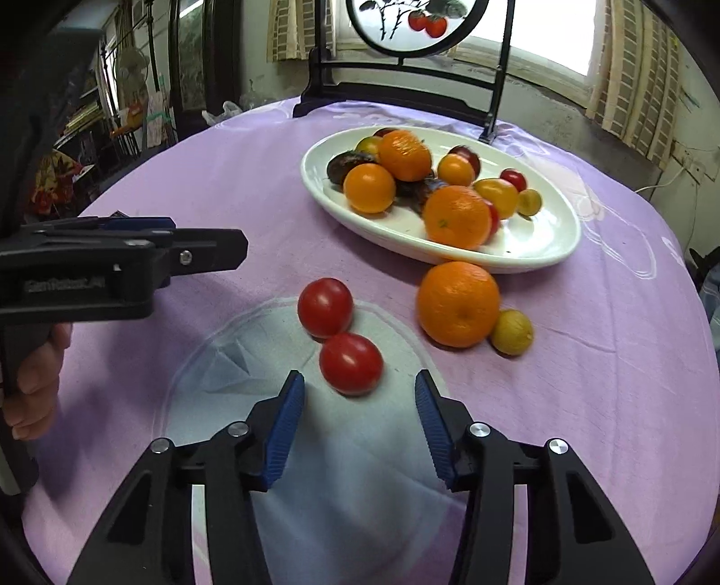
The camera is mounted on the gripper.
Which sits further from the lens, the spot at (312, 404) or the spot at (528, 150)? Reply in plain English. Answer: The farther one is the spot at (528, 150).
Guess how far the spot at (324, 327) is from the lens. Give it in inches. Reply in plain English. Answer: 5.5 in from the camera.
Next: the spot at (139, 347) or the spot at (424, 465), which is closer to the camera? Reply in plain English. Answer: Looks like the spot at (424, 465).
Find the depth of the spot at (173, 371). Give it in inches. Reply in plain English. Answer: Depth: 5.1 in.
